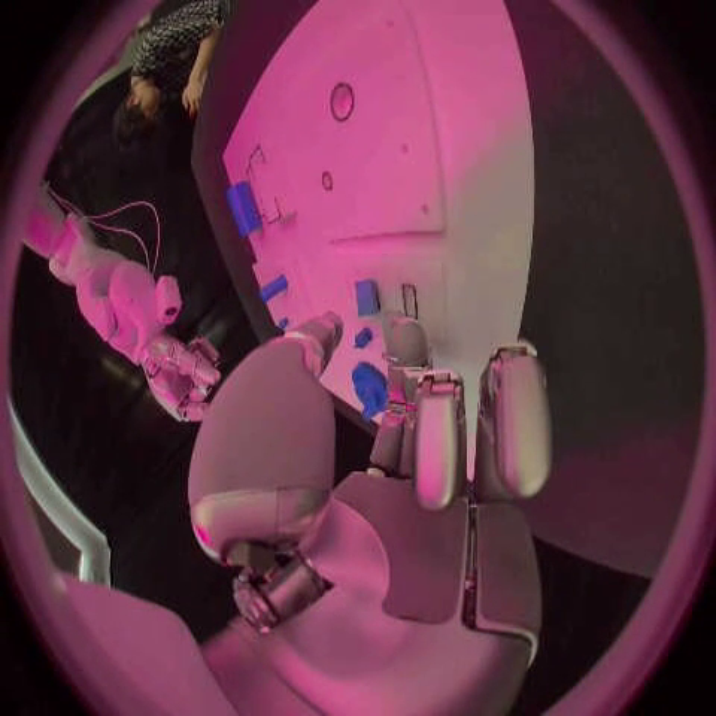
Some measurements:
### delta depth pixel (299,264) vs pixel (524,258), in cm? Leave out the unit.
14.6

### delta depth pixel (236,269) vs pixel (330,152), in cm? Leave out the unit.
34.6

### delta depth pixel (287,227) vs pixel (428,170), in cm? Leave out the unit.
11.8

### Quick one: depth of pixel (437,285), in cm? Leave out the unit.
12.6

### Estimate the distance that separates pixel (524,258) and pixel (330,152). Report lengths in cm. Leave out the unit.
14.0

### How far is it from pixel (428,170) over to pixel (236,269), in cm? Leave out the unit.
53.9

